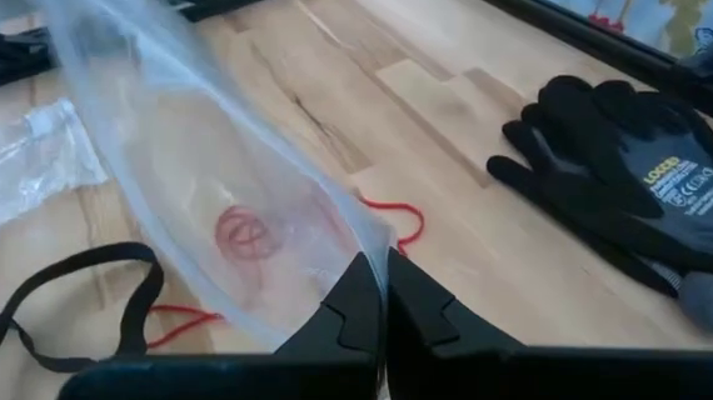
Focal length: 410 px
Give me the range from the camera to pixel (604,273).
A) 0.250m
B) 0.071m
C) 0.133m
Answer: A
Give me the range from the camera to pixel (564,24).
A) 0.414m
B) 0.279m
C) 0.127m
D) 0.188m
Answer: A
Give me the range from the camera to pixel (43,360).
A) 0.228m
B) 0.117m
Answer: A
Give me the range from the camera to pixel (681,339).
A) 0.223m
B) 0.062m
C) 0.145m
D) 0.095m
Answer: A
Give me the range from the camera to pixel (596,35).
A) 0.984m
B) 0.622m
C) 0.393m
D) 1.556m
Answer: C
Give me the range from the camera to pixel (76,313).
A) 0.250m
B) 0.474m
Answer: A
